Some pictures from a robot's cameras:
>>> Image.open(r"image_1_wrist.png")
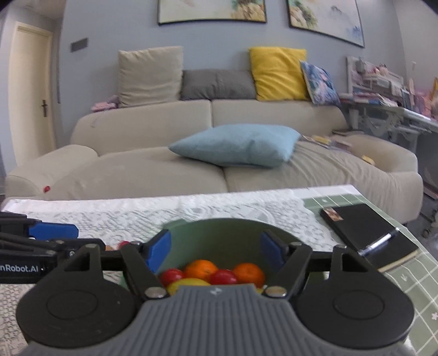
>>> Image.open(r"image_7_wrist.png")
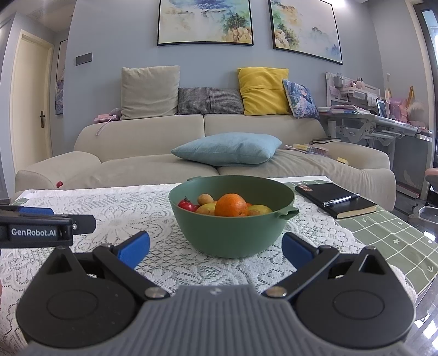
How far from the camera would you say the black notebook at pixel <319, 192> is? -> Approximately 49.8 centimeters.
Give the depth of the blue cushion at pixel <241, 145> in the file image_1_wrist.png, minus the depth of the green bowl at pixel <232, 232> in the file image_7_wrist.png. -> 44.0 centimeters.
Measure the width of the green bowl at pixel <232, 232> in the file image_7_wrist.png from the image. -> Approximately 16.2 centimeters.
